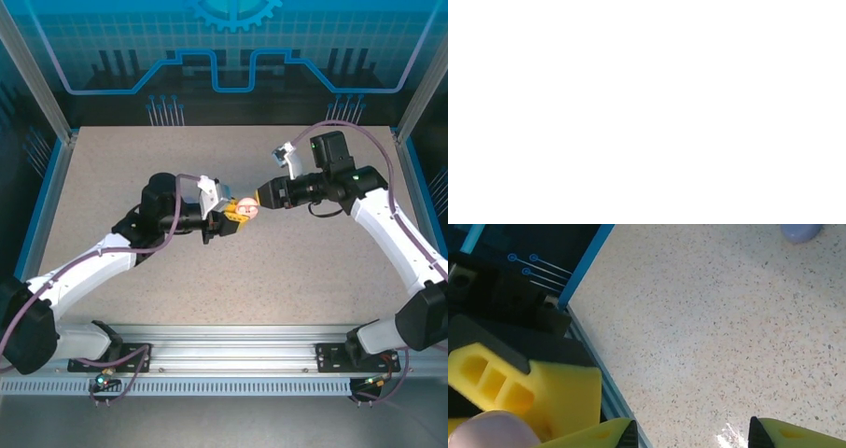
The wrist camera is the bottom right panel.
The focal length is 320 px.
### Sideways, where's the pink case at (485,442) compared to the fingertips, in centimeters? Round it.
left by 6 centimetres

